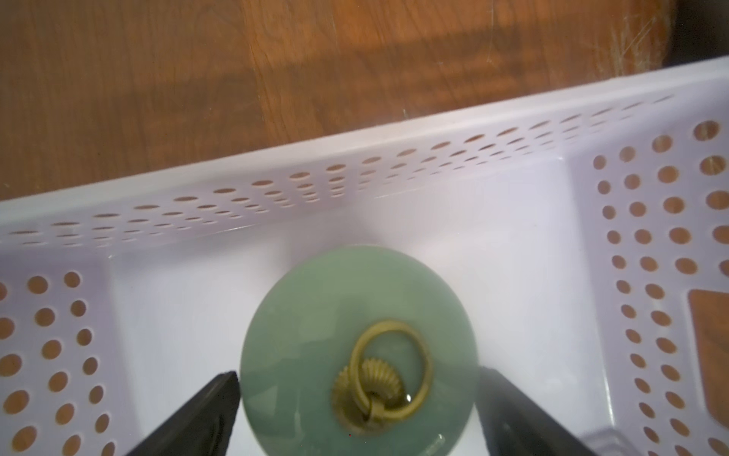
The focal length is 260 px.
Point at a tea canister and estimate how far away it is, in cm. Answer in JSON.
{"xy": [335, 299], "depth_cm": 8.0}
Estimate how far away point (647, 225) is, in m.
0.14
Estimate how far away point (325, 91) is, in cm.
17.3
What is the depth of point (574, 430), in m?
0.18
